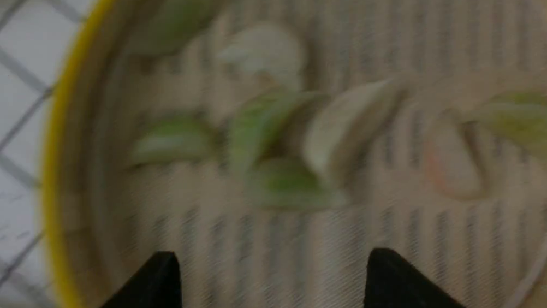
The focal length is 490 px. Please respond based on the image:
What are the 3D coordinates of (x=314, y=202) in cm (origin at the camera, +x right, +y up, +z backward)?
(2.0, -2.4, -24.1)

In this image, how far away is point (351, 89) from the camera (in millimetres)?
249

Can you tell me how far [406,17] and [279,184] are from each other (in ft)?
0.353

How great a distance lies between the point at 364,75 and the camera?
0.251 m

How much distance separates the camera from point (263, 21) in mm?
250

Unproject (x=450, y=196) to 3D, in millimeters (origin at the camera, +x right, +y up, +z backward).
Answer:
(87, -21, -252)

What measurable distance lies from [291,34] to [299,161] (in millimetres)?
65

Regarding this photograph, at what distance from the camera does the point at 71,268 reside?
0.216 metres

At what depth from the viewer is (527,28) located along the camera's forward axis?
0.857 ft

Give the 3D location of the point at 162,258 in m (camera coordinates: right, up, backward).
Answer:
(-0.026, -0.025, -0.117)

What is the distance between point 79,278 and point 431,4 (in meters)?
0.216

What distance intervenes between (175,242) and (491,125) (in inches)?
6.61

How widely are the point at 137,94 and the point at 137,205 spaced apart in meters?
0.054

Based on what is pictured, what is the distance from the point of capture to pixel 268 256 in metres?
0.236

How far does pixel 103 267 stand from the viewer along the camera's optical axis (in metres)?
0.225

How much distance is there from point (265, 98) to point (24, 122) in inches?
4.60

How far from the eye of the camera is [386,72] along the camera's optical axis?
0.253m

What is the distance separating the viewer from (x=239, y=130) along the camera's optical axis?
24.0cm
